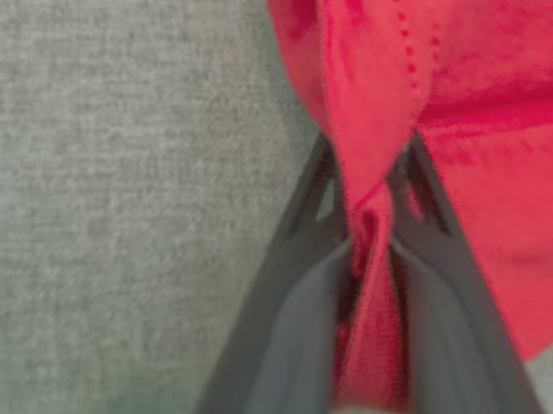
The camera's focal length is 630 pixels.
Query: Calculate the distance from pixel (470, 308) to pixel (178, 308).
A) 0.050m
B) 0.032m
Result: A) 0.050m
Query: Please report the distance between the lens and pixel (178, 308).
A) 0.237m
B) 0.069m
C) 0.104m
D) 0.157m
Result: C) 0.104m
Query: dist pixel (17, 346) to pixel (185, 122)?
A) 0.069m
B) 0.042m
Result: B) 0.042m
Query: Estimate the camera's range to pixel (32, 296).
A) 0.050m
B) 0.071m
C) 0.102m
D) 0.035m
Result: C) 0.102m
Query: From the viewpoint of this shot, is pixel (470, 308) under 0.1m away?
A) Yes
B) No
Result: A) Yes
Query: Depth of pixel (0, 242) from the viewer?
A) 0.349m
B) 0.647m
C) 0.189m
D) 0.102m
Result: D) 0.102m
